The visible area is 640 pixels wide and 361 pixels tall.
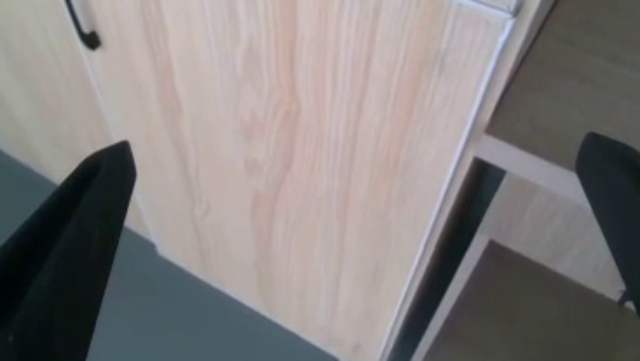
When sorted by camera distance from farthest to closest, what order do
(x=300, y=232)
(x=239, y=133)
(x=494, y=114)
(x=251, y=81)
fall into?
(x=300, y=232), (x=239, y=133), (x=251, y=81), (x=494, y=114)

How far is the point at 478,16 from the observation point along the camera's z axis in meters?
0.367

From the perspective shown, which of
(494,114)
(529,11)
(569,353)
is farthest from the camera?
(569,353)

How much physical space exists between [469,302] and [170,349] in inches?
21.29

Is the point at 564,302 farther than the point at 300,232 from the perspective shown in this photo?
Yes

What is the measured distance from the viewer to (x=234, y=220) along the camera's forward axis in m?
0.764

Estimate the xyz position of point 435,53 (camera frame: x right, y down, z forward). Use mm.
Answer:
(80, -89, 404)

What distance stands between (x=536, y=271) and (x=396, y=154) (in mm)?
625

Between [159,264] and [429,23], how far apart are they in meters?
0.899

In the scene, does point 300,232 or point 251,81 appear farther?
point 300,232

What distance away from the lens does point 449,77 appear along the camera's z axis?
414mm

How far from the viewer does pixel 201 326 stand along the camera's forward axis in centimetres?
107.4

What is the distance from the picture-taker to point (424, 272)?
648mm

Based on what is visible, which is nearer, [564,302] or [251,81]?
[251,81]

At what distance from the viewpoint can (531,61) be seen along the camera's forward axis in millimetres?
493

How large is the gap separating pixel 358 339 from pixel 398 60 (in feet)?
1.719

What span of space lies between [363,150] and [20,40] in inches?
19.76

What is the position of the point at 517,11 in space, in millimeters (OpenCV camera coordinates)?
(121, -104, 358)

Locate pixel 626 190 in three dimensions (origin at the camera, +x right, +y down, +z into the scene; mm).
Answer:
(59, 2, 113)

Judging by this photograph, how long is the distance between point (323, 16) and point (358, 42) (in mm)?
32

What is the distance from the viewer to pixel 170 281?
3.700 feet

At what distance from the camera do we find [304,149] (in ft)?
1.849

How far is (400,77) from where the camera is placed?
0.435m
